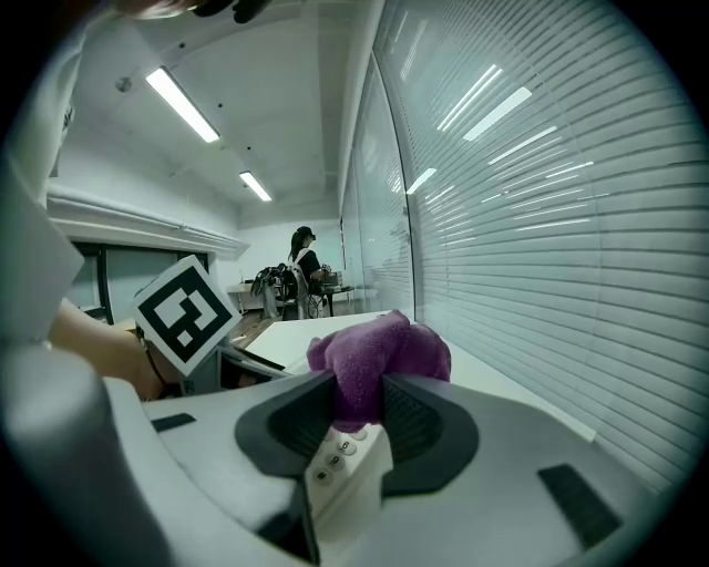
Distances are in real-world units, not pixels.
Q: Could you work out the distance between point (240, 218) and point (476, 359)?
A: Just about 5565 millimetres.
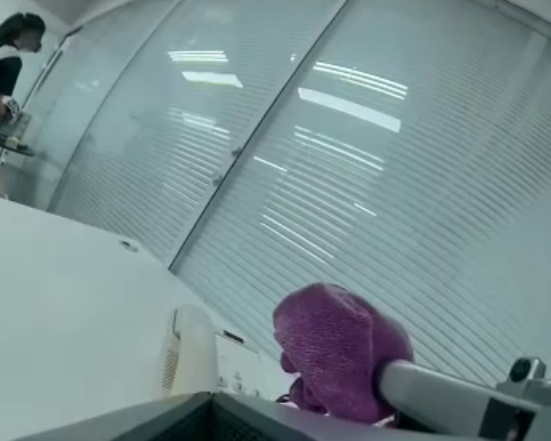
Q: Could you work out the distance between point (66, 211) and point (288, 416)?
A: Just about 1455 millimetres.
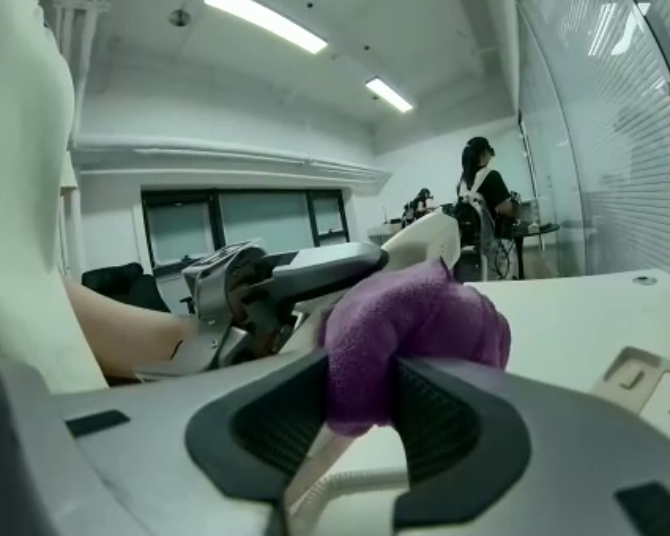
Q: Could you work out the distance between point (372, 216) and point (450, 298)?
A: Just about 4997 millimetres.
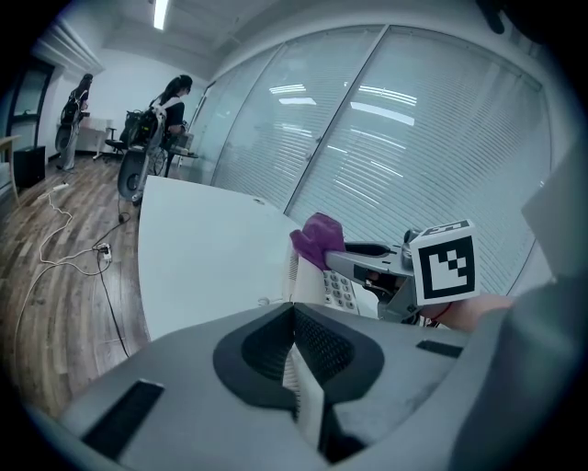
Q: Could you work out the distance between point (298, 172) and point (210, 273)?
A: Just about 640 millimetres.
